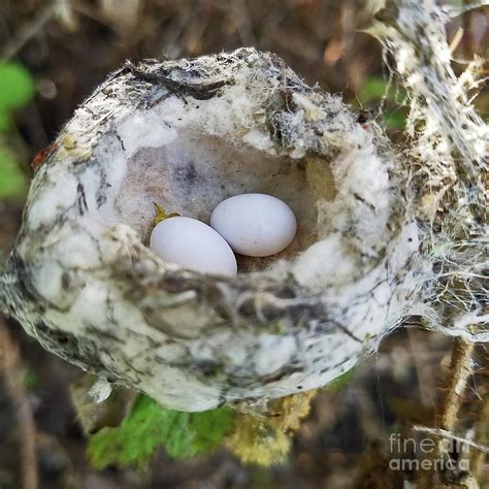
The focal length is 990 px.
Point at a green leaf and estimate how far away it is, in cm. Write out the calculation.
Pixel: (158, 433)
Endpoints: (88, 449), (231, 421)
Size in the image = √((231 − 88)² + (449 − 421)²) = 146 px
Actual size ≈ 2.5 cm
Depth = focal length × actual size ÷ size in the image = 990 × 2.5 ÷ 146 = 17.0 cm
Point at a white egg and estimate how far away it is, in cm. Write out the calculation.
Pixel: (193, 247)
Endpoints: (153, 229), (236, 265)
Size in the image = √((236 − 153)² + (265 − 229)²) = 90 px
Actual size ≈ 1.2 cm
Depth = focal length × actual size ÷ size in the image = 990 × 1.2 ÷ 90 = 13.2 cm
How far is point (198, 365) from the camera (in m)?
0.13
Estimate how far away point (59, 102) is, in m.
0.19
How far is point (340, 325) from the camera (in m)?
0.13
